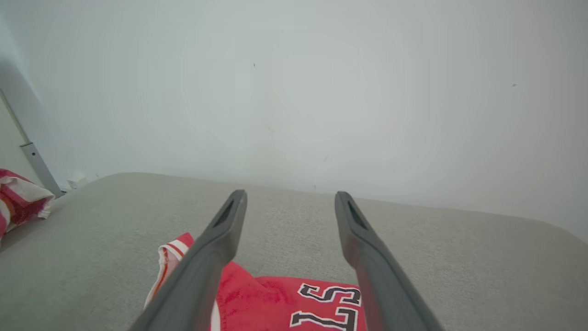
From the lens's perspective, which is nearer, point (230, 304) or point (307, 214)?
point (230, 304)

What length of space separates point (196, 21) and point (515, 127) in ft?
2.56

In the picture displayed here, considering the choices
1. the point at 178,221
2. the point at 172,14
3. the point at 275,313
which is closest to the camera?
the point at 275,313

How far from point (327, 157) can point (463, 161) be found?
0.33 meters

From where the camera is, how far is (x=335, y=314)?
237mm

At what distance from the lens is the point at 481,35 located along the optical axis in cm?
41.2

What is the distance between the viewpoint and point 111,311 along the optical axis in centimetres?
25.8

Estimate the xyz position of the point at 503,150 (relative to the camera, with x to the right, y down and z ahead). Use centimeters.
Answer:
(47.1, -3.1, 49.1)

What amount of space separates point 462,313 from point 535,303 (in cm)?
10.4

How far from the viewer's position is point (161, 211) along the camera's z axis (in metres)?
0.42

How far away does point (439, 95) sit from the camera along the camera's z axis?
0.48m

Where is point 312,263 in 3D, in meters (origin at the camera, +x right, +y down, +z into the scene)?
(0.026, 0.133, 0.303)

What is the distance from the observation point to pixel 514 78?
0.43m

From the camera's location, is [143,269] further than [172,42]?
No

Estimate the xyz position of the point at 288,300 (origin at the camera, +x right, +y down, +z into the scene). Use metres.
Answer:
(-0.006, 0.155, 0.255)

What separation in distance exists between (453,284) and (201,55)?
2.331ft

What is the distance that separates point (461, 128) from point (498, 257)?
0.30 meters

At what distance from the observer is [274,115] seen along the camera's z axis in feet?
2.05

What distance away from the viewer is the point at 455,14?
0.41 meters

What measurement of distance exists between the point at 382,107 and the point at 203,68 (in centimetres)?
48.7

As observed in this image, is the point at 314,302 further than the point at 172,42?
No

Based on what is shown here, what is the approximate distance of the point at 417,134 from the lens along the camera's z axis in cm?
53.4

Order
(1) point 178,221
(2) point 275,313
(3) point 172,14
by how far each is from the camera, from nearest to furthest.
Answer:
(2) point 275,313 → (1) point 178,221 → (3) point 172,14
